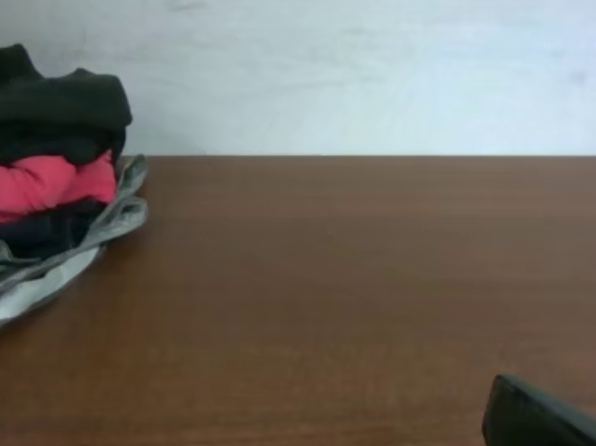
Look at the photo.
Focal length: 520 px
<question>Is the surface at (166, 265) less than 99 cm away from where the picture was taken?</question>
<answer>yes</answer>
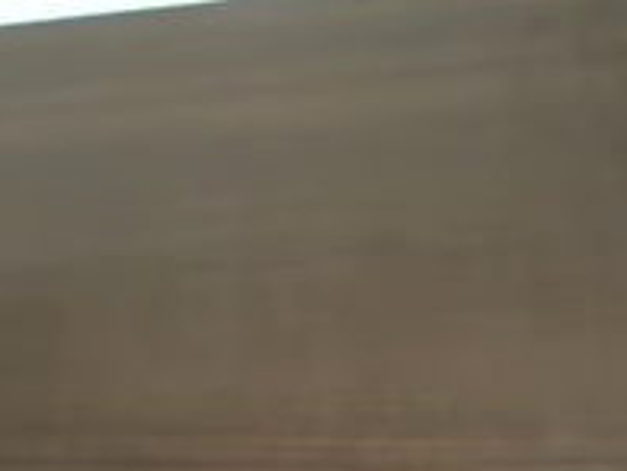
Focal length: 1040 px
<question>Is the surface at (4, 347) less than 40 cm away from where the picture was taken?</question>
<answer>no</answer>
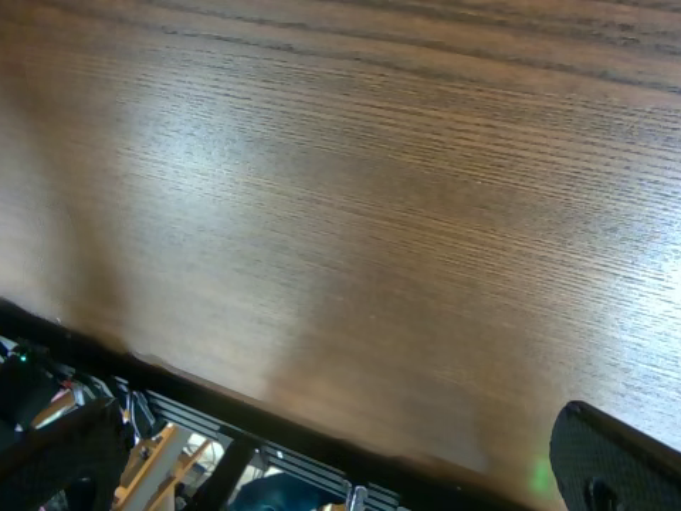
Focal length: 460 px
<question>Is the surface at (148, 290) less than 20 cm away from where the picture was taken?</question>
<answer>no</answer>
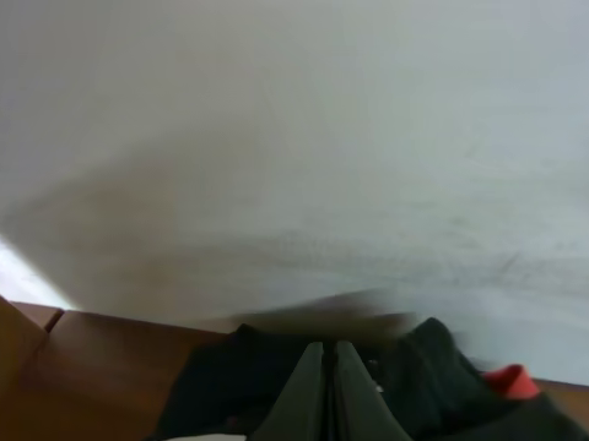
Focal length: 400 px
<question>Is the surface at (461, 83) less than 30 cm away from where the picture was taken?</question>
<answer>yes</answer>
